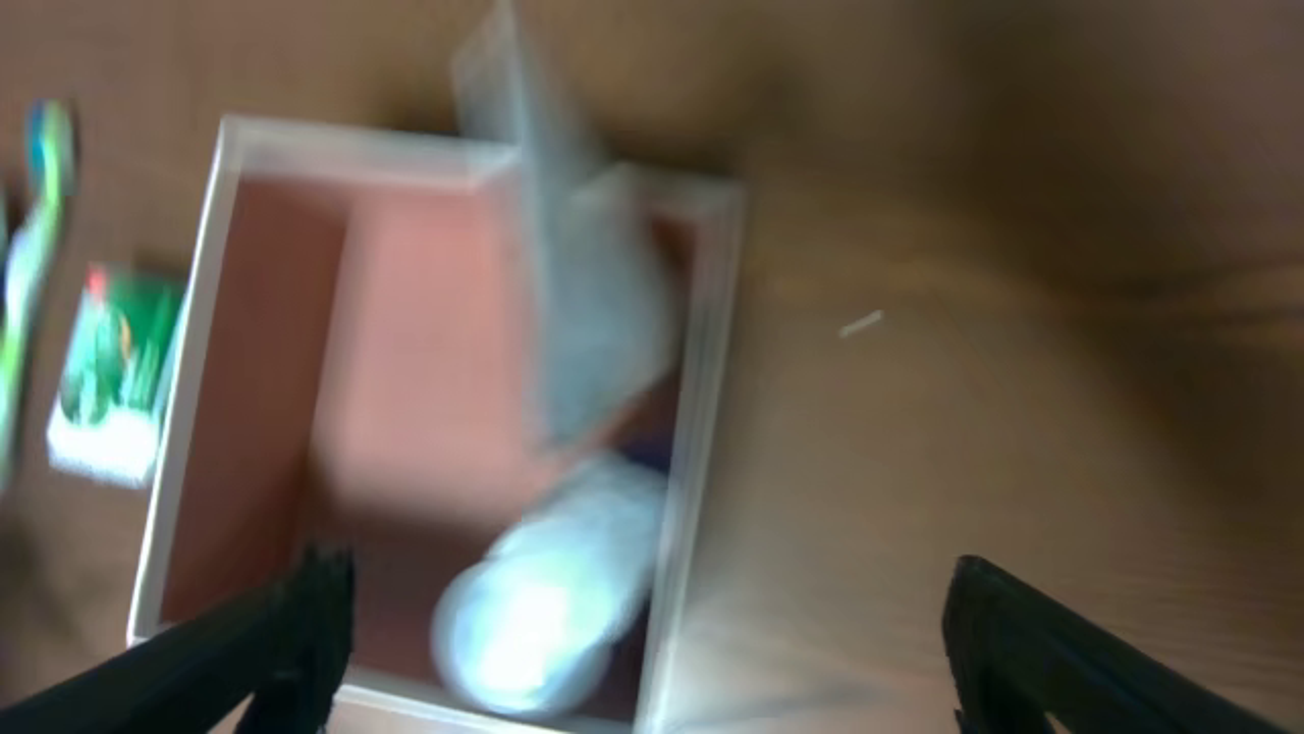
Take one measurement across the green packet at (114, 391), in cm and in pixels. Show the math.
Actual span ≈ 10.5 cm
Opposite edges: (94, 475), (142, 275)
Span in pixels = √((142 − 94)² + (475 − 275)²) = 206 px
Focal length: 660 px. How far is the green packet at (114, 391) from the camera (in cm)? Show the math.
Depth = focal length × actual span ÷ span in pixels = 660 × 10.5 ÷ 206 = 33.6 cm
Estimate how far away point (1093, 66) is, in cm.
32.1
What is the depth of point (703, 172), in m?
0.333
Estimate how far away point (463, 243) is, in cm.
34.1
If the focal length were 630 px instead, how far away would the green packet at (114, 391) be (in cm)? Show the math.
Depth = focal length × actual span ÷ span in pixels = 630 × 10.5 ÷ 206 = 32.1 cm
